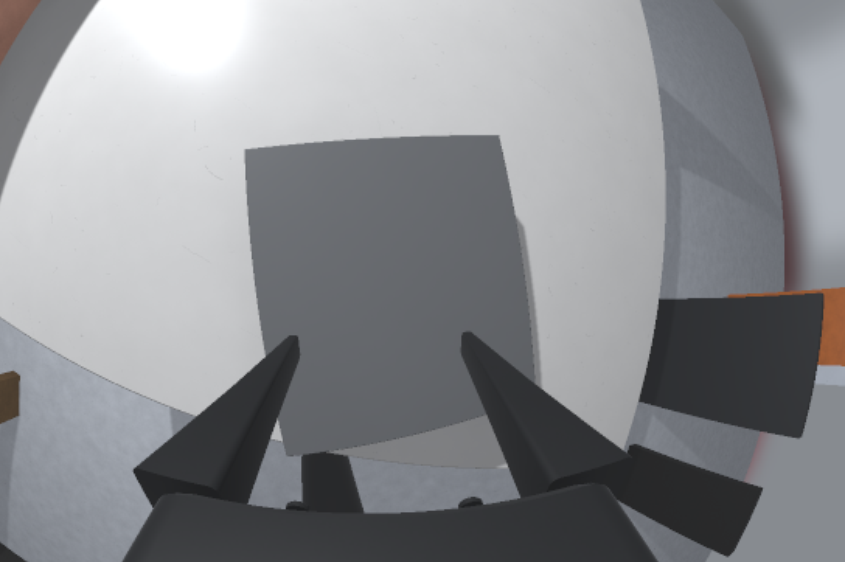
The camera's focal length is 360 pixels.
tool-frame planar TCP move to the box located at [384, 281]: Right 4 millimetres; up 7 millimetres
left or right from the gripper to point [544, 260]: Right
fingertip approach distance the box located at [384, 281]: 80 millimetres
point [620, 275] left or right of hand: Right
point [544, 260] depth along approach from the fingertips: 165 millimetres
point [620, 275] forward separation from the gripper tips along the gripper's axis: 180 millimetres
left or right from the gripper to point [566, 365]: Right
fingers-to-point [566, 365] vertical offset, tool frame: Down 107 millimetres
